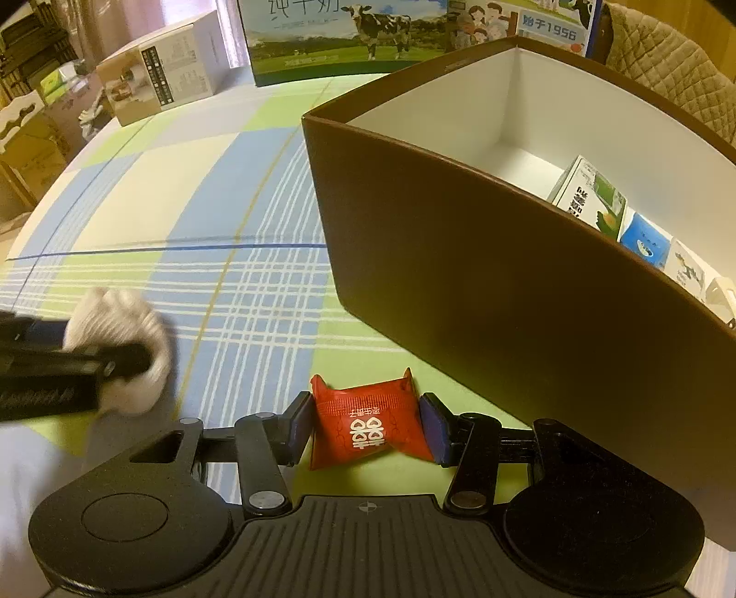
Report the depth value at the spot at column 607, row 419.

107 mm

Quick check: how far is the spot at column 264, row 168 from the spot at column 607, row 419?

313 mm

How far away from the viewer does the spot at column 264, row 168 sit?

285 mm

Depth comparison between the spot at column 488, row 77 and the spot at column 423, row 136: which is farther?

The spot at column 488, row 77

The spot at column 423, row 136 and the spot at column 488, row 77: distance?

98 mm

The spot at column 190, row 177 farther than the spot at column 273, row 361 by?

104 mm

